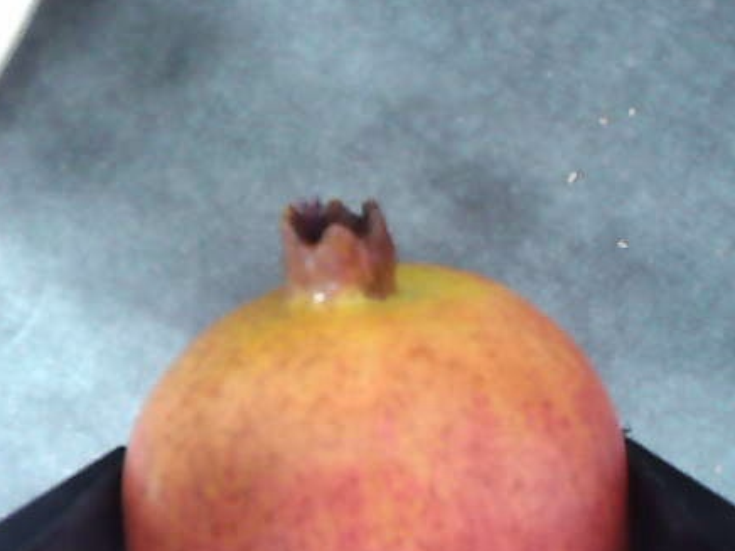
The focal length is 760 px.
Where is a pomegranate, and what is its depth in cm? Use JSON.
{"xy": [376, 476], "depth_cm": 8.6}
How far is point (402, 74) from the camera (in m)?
0.131
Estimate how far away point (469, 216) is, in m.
0.140
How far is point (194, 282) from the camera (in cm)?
14.6
